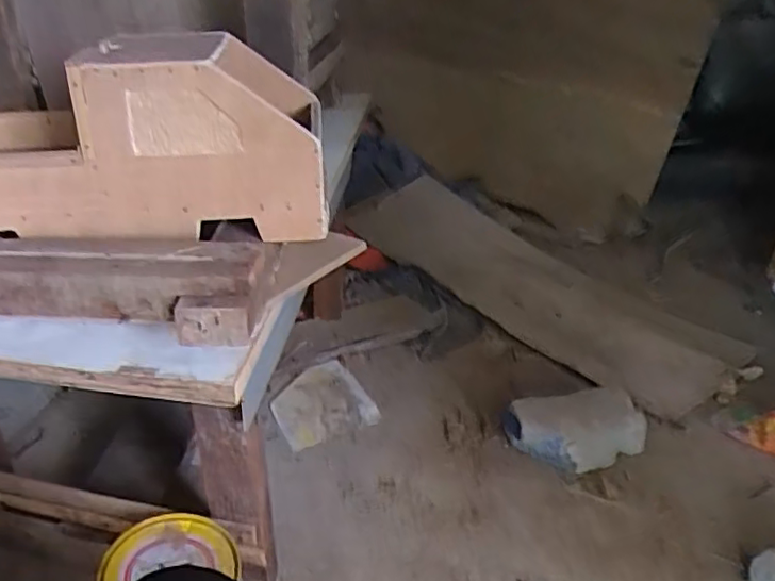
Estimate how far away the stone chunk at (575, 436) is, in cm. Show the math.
Edge pixels: (508, 439), (647, 420)
Real size ~ 21.9 cm
Apparent size = sqrt((647 - 508)**2 + (439 - 420)**2) = 140 px
Focal length ~ 680 px
Depth = focal length * real size / apparent size = 680 * 21.9 / 140 = 106.4 cm
